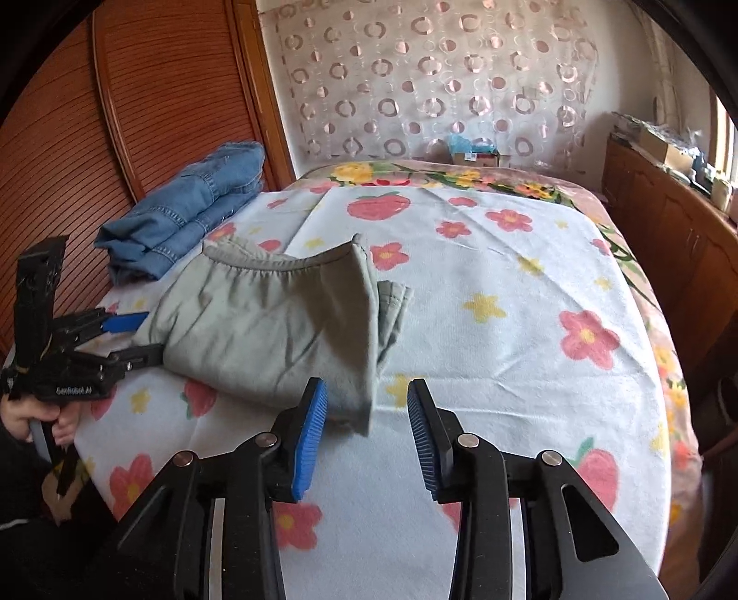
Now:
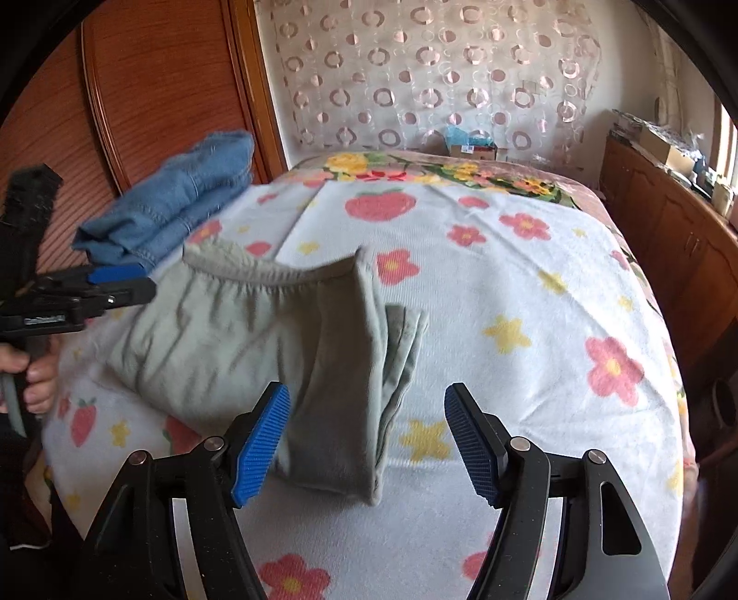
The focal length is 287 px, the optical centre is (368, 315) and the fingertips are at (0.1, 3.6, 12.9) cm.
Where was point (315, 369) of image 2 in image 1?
[318, 333]
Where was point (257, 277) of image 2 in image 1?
[269, 265]
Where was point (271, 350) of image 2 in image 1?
[281, 319]
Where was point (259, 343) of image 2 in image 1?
[271, 315]
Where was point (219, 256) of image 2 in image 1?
[235, 250]
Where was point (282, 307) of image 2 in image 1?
[290, 286]
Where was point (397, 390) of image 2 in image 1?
[385, 349]
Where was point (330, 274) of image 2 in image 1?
[330, 257]
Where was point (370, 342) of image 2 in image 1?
[365, 310]
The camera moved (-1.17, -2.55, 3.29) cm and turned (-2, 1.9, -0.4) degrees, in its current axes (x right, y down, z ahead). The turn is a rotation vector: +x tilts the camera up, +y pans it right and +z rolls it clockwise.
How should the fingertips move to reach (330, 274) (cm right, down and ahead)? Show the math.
Same point in image 1: (330, 257)
Lens distortion: small
Without the rotation = (330, 257) rotated by (2, -1.9, 0.4) degrees = (320, 246)
Shift in y = 246 - 274 = -28 px
Pixels from centre = 246 - 315 = -69 px
Depth = (focal length * move down - pixels from centre * move ahead) / shift = (287 * (-2.55) - (-69) * 3.29) / (-28) = (-731.85 - (-227.01)) / (-28) = -504.84 / (-28) = 18.0 cm
Right of the camera = (x - centre x) * depth / focal length = (330 - 368) * 18.0 / 287 = -2.4 cm
Down from the camera = (y - centre y) * depth / focal length = (274 - 315) * 18.0 / 287 = -2.6 cm
From the fingertips = (right, down, depth) - fingertips = (-2.4, -2.6, 18.0) - (0.1, 3.6, 12.9) = (-2.5, -6.2, 5.1) cm
Would closing now pinch that exact spot? no
